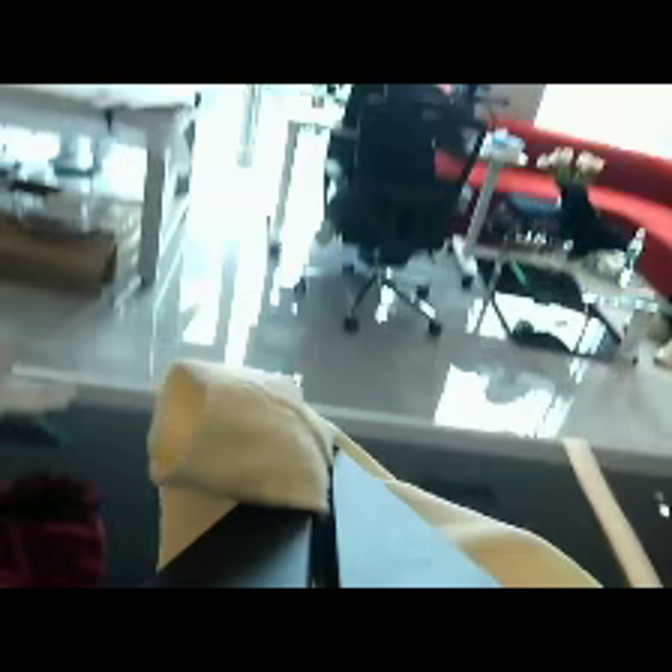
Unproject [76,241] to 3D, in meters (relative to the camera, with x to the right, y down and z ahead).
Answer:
(-0.938, -0.421, 2.856)

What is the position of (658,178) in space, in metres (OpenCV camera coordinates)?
(1.780, -0.873, 3.717)

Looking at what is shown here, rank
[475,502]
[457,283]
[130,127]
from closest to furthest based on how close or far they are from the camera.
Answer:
[475,502] → [130,127] → [457,283]

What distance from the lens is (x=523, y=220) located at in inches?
129.04

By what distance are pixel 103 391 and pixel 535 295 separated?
261.2 cm

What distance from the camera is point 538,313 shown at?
3.236 metres

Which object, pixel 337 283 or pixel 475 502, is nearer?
pixel 475 502

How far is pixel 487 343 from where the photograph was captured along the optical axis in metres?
2.956

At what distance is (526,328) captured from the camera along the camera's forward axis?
122.13 inches

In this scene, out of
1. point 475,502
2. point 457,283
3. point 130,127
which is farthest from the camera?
point 457,283

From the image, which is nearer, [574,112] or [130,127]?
[130,127]

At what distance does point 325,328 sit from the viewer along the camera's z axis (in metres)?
2.867

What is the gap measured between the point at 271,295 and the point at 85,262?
2.482 ft

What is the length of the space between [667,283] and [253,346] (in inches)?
67.53

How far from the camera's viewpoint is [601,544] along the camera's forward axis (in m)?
0.997

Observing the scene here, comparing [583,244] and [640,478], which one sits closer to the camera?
[640,478]

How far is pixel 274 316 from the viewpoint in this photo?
289.0cm

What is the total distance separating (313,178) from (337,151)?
417 mm

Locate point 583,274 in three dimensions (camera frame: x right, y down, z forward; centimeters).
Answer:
(115.6, -31.3, 308.2)

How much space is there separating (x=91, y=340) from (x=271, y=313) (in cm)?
72.4

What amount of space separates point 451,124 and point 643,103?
5.910 feet

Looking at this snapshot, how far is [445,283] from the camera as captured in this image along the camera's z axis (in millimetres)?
3416

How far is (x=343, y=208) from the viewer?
9.705ft
